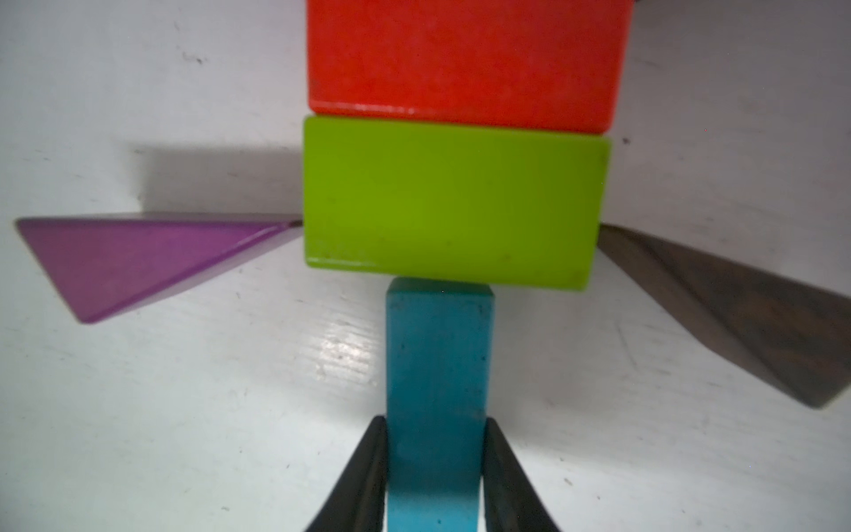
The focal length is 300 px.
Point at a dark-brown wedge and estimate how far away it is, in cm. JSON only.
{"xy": [736, 312], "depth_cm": 6.3}
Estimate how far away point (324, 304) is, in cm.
9.7
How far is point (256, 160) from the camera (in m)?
0.086
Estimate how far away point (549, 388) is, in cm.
10.0
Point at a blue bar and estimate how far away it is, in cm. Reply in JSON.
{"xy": [437, 369], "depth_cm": 7.9}
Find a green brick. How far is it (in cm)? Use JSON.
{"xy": [453, 202], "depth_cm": 6.1}
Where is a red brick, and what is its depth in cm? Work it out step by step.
Location: (465, 59)
Opposite edges: (307, 67), (622, 67)
Span in the image = 622 - 307 = 315 px
Real span ≈ 5.9 cm
Distance from the camera = focal length * real span / span in the image = 300 * 5.9 / 315 = 5.6 cm
